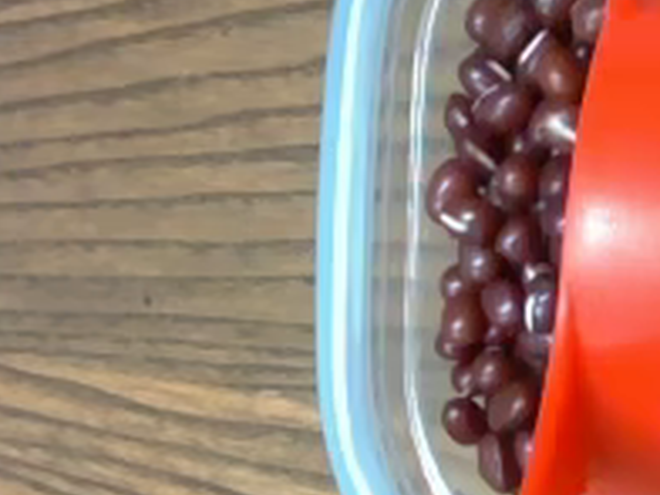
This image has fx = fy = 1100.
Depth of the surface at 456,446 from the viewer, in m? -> 0.140 metres.
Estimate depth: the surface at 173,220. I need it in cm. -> 25.3 centimetres.
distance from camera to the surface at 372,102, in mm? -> 136 millimetres.
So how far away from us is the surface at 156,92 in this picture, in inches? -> 10.1 inches.
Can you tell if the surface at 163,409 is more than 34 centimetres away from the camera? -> No.
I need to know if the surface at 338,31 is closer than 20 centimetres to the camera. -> Yes.
